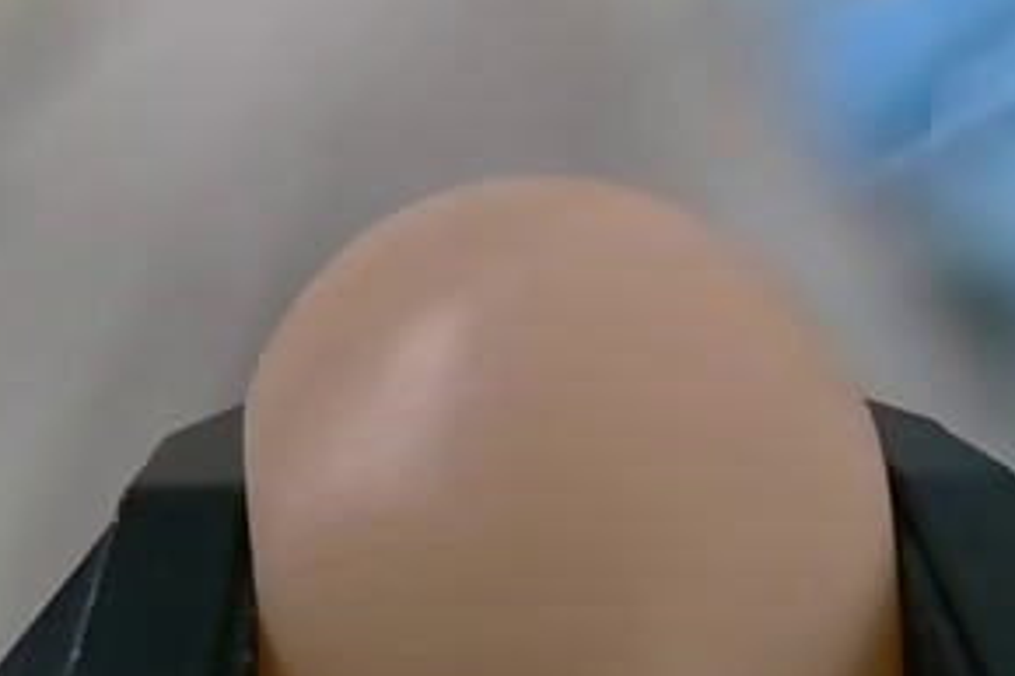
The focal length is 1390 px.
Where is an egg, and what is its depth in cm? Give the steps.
Location: (572, 625)
Opposite edges: (260, 653), (896, 612)
Size in pixels = √((896 - 260)² + (653 - 612)²) = 637 px
Real size ≈ 3.2 cm
Distance = focal length · real size / size in pixels = 1390 · 3.2 / 637 = 7.0 cm
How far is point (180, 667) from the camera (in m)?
0.063
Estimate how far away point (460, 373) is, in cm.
7.0
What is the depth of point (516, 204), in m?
0.079
